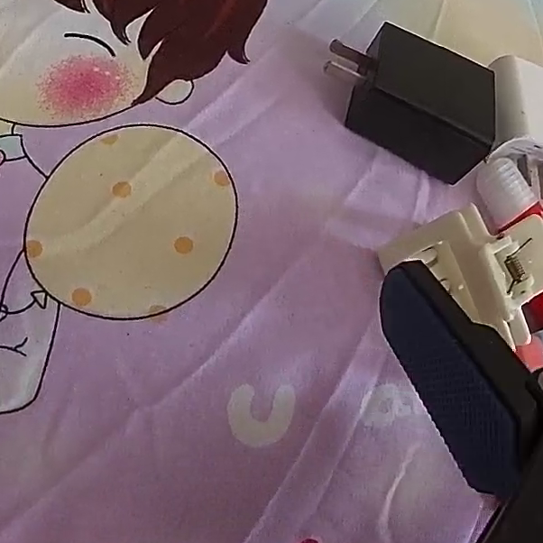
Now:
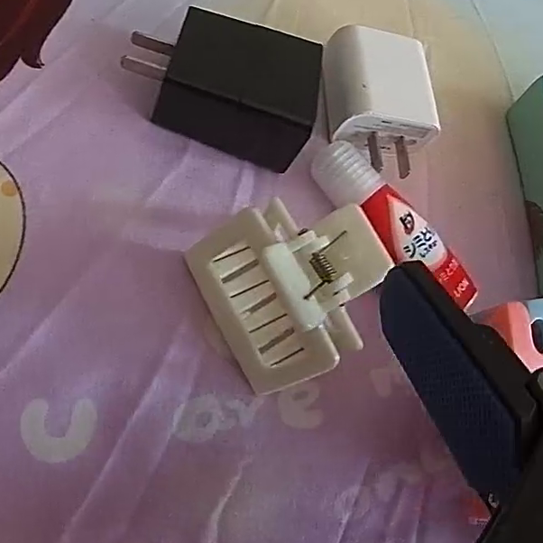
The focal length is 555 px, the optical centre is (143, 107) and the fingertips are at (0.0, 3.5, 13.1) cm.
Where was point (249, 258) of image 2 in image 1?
[431, 258]
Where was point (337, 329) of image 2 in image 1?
[516, 325]
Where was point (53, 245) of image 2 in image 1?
[262, 237]
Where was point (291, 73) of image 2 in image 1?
[474, 94]
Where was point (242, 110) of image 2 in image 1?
[437, 124]
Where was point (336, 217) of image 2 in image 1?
[522, 226]
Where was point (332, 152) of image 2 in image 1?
[496, 169]
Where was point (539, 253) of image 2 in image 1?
out of view
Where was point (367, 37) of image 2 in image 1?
[522, 68]
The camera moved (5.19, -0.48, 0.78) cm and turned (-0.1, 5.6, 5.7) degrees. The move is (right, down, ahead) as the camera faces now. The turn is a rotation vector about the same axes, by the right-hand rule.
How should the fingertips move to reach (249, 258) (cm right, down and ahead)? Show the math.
Same point in image 1: (431, 258)
Lens distortion: too large to triangulate
Depth by eye: about 14.7 cm
Right of the camera = (x - centre x) * depth / focal length = (249 - 143) * 14.7 / 555 = 2.8 cm
Down from the camera = (y - centre y) * depth / focal length = (258 - 107) * 14.7 / 555 = 4.0 cm
Offset = (right, down, depth) - fingertips = (2.8, 4.0, 14.7) - (0.0, 3.5, 13.1) = (2.8, 0.5, 1.6) cm
Between the fingers? maybe
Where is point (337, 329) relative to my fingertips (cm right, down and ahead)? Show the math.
Same point in image 1: (516, 325)
Lens distortion: too large to triangulate
Depth by eye: about 13.3 cm
Right of the camera: about 5.2 cm
Down from the camera: about 5.9 cm
Offset = (right, down, depth) - fingertips = (5.2, 5.9, 13.3) - (0.0, 3.5, 13.1) = (5.2, 2.4, 0.2) cm
Between the fingers? no
